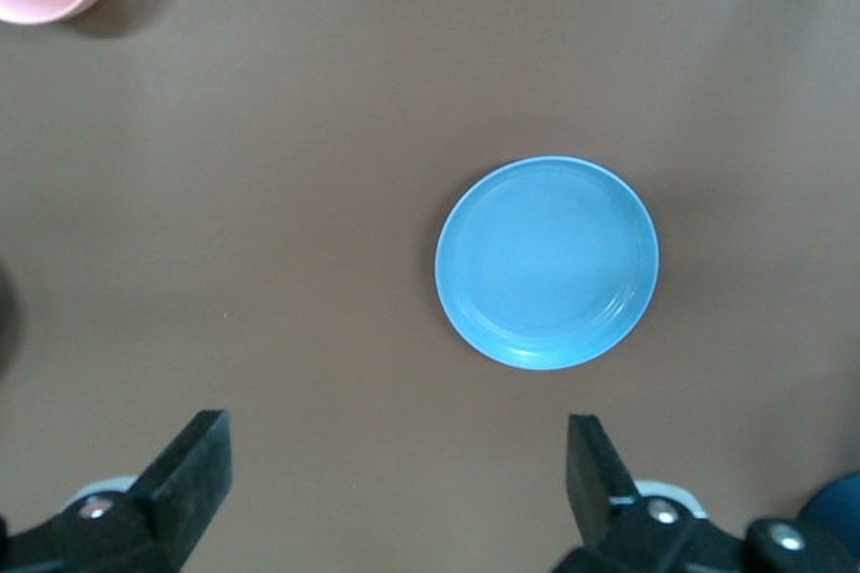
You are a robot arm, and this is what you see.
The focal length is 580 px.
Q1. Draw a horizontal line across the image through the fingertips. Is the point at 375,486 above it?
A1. No.

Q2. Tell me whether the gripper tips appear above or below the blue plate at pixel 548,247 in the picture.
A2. In the picture, the gripper tips are below the blue plate at pixel 548,247.

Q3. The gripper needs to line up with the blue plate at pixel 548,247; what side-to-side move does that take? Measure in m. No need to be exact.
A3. About 0.11 meters to the right.

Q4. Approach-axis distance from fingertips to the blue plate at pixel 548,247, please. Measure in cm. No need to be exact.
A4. About 36 centimeters along the axis.

